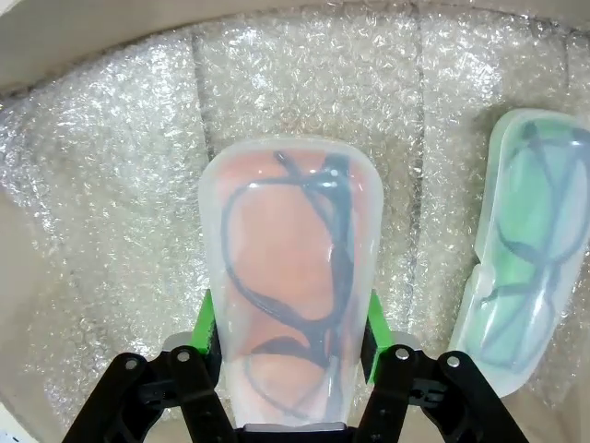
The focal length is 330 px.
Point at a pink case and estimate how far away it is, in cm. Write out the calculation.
Pixel: (287, 278)
Edges: (210, 282), (372, 282)
Size in the image = 372 − 210 = 162 px
Physical size ≈ 5.8 cm
Distance from the camera = focal length × physical size / size in the image = 330 × 5.8 / 162 = 11.8 cm
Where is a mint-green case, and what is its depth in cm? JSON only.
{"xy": [530, 240], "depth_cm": 12.6}
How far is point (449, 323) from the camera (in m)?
0.173
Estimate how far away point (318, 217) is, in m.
0.106
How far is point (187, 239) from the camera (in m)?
0.167
